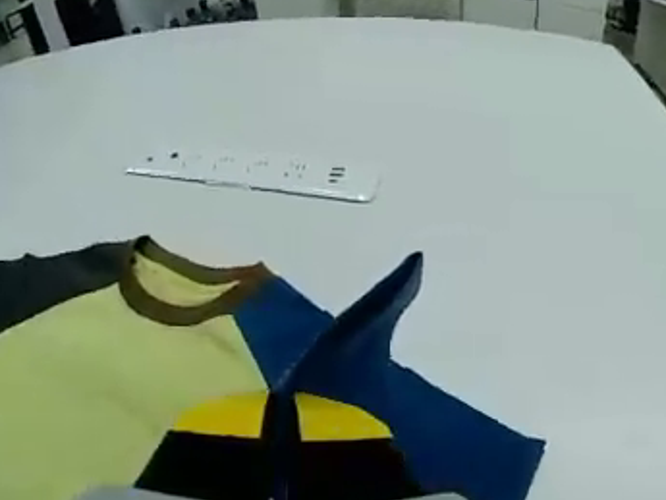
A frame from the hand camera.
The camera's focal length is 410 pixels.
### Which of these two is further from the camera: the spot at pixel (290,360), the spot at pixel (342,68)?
I'd go with the spot at pixel (342,68).

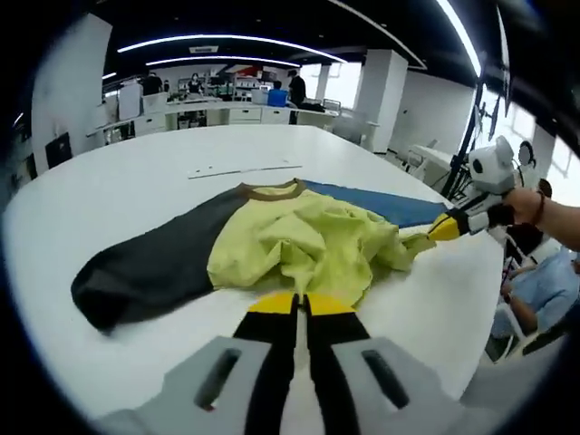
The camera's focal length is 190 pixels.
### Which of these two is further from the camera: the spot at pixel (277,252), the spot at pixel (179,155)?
I'd go with the spot at pixel (179,155).

